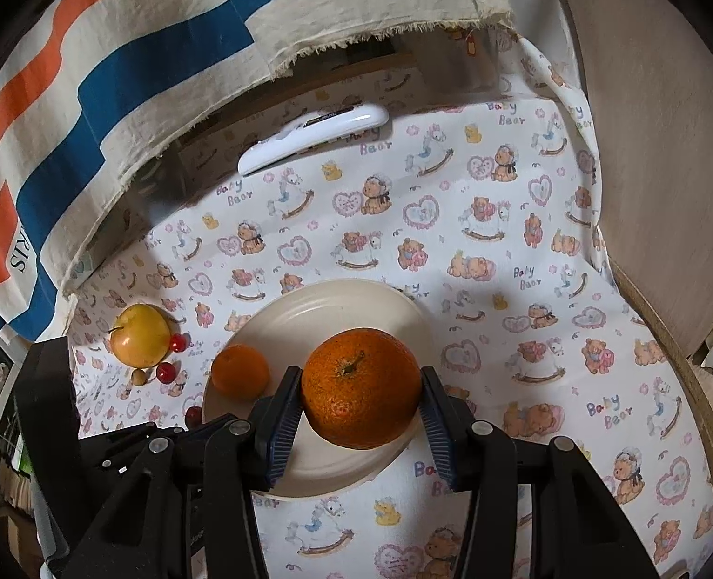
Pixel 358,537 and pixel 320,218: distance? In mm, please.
261 millimeters
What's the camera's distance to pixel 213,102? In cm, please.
19.7 centimeters
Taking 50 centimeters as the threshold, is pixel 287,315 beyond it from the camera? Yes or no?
No
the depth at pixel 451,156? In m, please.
0.230 meters
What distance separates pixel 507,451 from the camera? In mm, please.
60 millimeters
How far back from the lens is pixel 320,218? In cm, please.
26.6 centimeters
